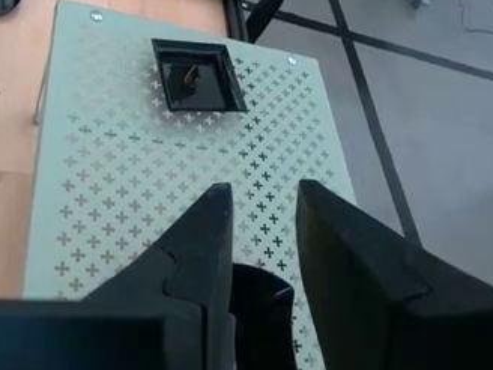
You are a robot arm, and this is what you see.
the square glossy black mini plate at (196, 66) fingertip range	26.1 centimetres
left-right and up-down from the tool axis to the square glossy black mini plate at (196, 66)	left by 2.3 centimetres, down by 3.6 centimetres
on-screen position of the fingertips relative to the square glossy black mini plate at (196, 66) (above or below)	below
